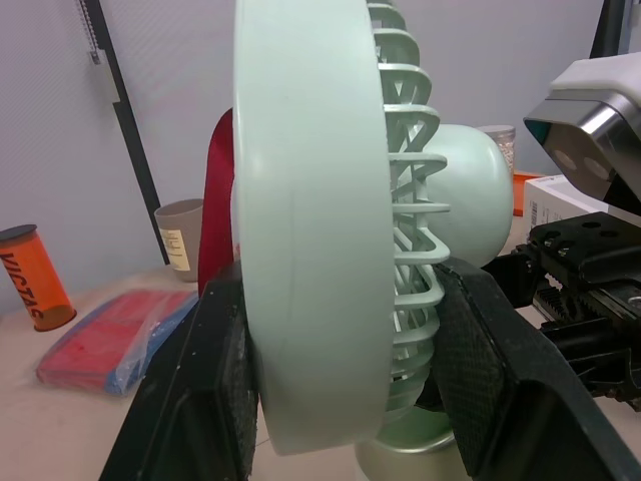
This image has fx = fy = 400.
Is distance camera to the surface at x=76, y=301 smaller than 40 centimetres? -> No
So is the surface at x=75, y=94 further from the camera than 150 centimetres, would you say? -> No
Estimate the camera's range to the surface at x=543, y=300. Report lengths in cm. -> I'd estimate 19.0 centimetres.
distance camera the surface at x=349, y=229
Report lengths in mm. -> I'd say 63 millimetres.
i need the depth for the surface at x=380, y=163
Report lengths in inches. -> The depth is 2.5 inches.
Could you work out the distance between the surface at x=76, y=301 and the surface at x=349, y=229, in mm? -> Close to 585 millimetres.
